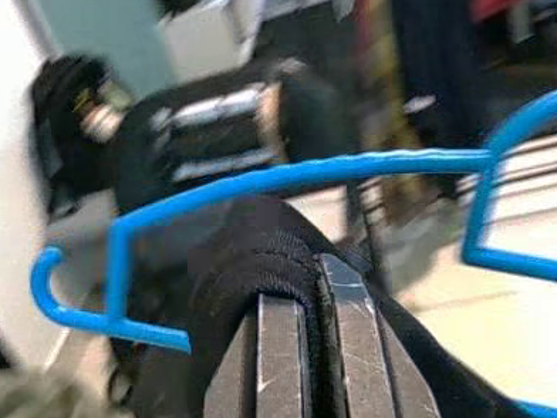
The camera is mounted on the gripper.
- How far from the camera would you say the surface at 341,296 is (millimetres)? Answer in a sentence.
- The depth is 88 millimetres.
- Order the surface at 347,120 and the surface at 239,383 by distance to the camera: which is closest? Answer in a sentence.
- The surface at 239,383 is in front.
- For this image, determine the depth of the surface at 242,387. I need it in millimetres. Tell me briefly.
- Roughly 74 millimetres.
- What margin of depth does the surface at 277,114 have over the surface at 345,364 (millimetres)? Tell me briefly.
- by 813 millimetres
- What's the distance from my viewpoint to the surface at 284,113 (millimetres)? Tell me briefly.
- Depth: 891 millimetres.
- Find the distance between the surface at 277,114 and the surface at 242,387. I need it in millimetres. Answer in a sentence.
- It's about 832 millimetres.
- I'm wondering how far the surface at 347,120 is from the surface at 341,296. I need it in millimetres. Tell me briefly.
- Somewhere around 834 millimetres.
